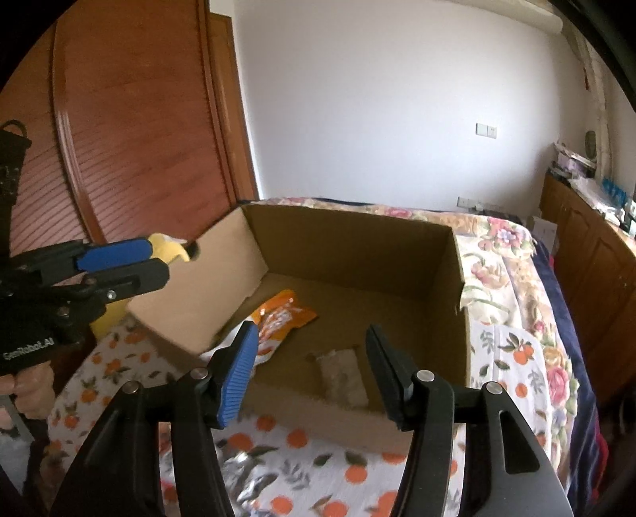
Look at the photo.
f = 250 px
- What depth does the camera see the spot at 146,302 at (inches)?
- about 8.7 inches
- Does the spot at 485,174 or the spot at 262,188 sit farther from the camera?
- the spot at 262,188
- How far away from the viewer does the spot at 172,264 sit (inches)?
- about 10.0 inches
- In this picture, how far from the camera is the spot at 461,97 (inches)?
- about 46.0 inches
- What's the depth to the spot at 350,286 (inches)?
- about 14.6 inches
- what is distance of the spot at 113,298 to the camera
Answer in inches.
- about 3.7 inches
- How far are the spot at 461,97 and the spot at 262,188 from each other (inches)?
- about 76.0 inches
